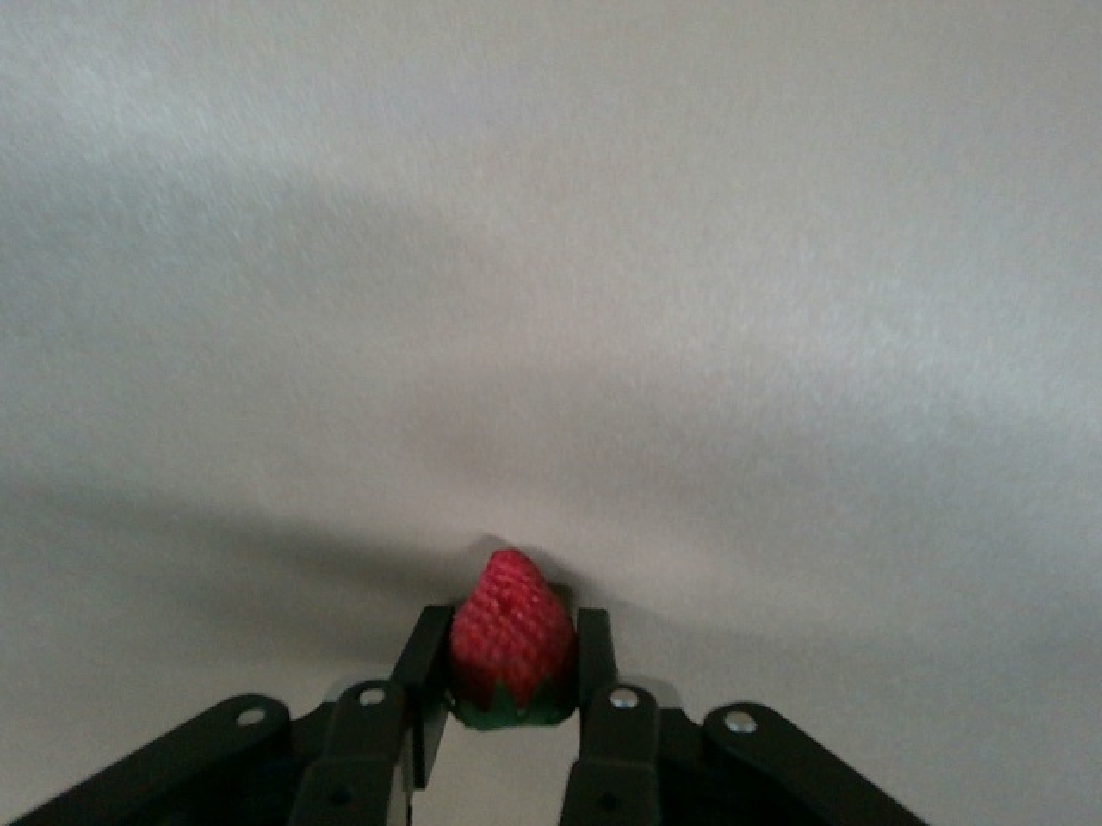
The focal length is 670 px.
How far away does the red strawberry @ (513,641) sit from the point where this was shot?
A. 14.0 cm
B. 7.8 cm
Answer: A
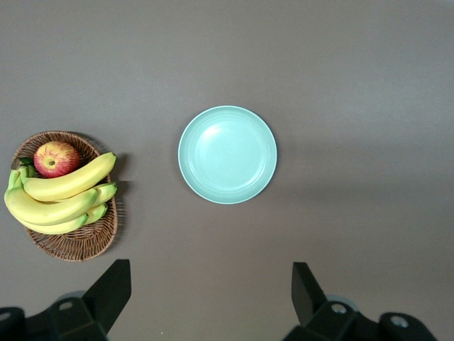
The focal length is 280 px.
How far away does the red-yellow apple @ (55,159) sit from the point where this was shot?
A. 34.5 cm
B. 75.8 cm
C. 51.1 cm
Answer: C
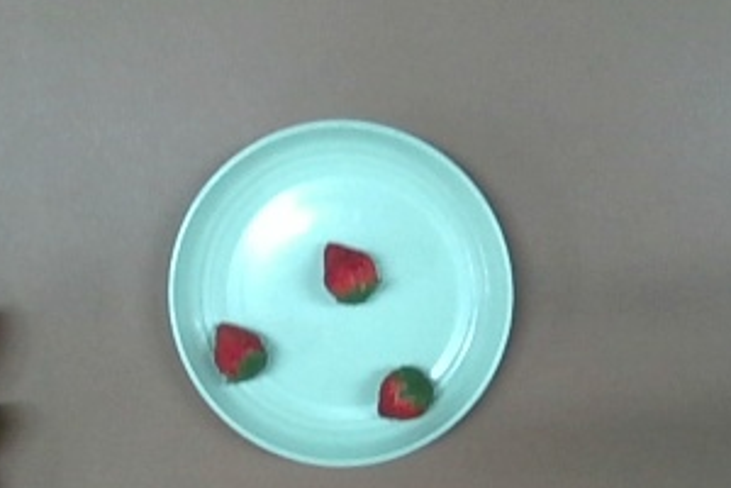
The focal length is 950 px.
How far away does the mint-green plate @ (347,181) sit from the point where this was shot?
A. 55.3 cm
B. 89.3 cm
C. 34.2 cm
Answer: A
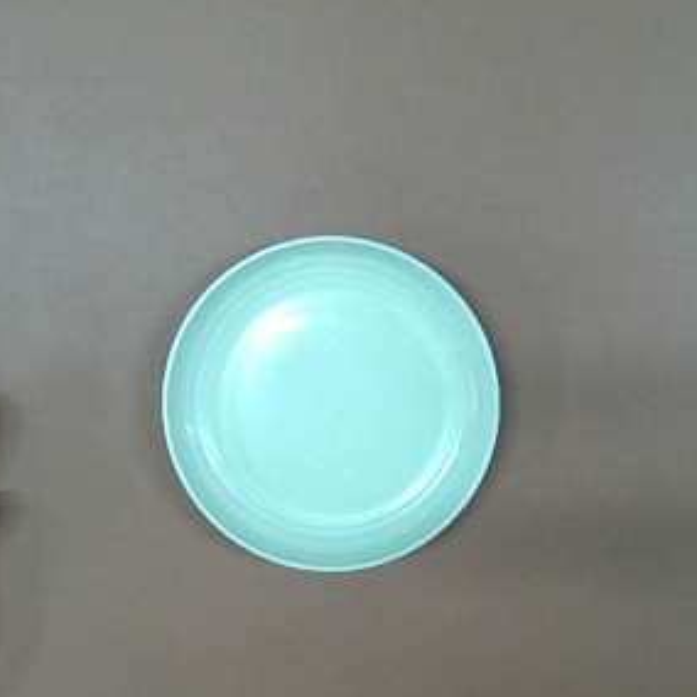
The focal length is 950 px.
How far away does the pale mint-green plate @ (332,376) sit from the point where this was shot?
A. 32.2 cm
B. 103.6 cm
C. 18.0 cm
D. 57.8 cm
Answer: D
